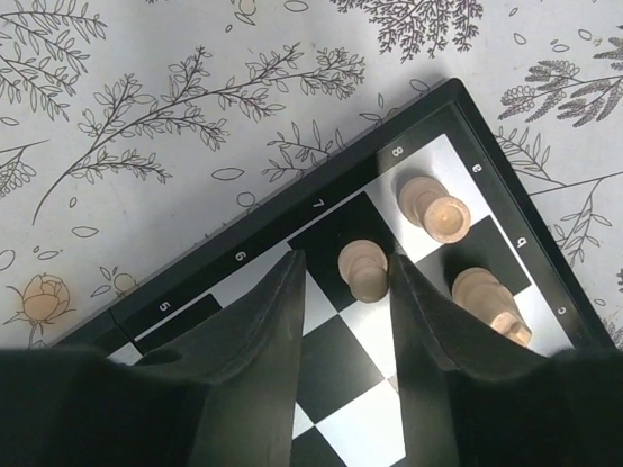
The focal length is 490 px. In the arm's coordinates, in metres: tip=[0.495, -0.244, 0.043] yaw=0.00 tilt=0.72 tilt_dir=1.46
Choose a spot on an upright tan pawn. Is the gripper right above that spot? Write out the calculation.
Upright tan pawn: at (366, 270)
Where the gripper would land: (347, 254)
Offset right in the picture: about 0.005 m
Offset up in the picture: about -0.003 m
Picture right, in the arm's axes = (cos(yaw), sin(yaw)) = (cos(0.00), sin(0.00)) = (1.000, 0.000)
Picture up, in the arm's axes = (-sin(yaw), cos(yaw)) = (0.000, 1.000)
Move = offset right * picture right + offset up * picture up = 0.005 * (1.000, 0.000) + (-0.003) * (0.000, 1.000) = (0.005, -0.003) m
Target = tip + move = (0.495, -0.244) + (0.005, -0.003) = (0.500, -0.247) m
Length of the move = sqrt(0.005^2 + (-0.003)^2) = 0.006 m
Lined up (within 0.02 m)? 0.006 < 0.02, so yes
